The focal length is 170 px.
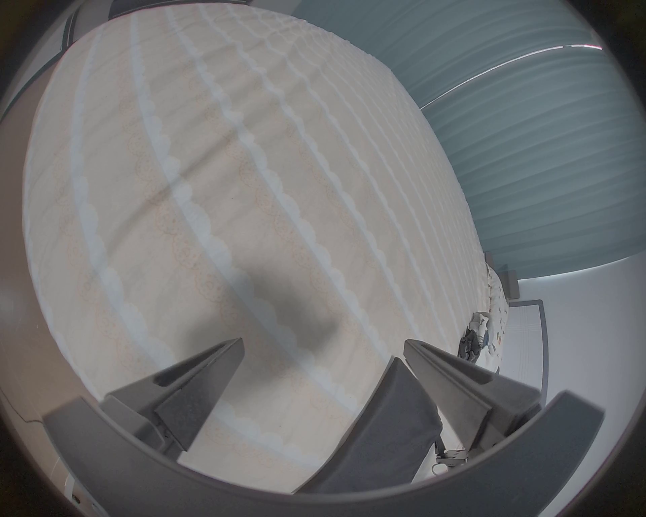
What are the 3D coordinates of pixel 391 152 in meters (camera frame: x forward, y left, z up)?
(0.310, -0.141, 0.217)

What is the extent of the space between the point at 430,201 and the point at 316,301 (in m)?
0.418

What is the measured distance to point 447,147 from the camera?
99.2 centimetres

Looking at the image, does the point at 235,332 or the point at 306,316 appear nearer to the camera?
the point at 235,332

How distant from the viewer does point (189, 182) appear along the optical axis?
0.108 metres

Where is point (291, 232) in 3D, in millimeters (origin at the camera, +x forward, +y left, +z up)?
(155, 28, 24)

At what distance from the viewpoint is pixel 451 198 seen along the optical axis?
57.1 centimetres

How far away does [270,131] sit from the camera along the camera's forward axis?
0.514 feet

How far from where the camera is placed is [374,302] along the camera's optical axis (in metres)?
0.204

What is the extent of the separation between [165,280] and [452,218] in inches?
28.57

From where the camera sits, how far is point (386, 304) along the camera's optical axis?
0.217 metres

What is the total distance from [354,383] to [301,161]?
0.828ft

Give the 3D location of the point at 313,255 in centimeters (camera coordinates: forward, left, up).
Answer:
(16.4, 0.9, 0.2)

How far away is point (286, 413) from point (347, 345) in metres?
0.089

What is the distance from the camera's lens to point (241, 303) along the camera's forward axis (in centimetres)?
12.0

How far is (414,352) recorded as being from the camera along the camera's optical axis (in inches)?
3.05

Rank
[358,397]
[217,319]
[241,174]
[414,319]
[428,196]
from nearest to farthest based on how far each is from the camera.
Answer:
[217,319] → [241,174] → [358,397] → [414,319] → [428,196]

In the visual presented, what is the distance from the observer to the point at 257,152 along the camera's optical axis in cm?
14.5

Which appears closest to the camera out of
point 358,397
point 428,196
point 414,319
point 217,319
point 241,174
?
point 217,319

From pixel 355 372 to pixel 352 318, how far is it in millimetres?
63

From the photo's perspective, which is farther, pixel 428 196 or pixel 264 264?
pixel 428 196

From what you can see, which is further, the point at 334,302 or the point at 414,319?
the point at 414,319

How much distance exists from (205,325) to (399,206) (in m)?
0.310
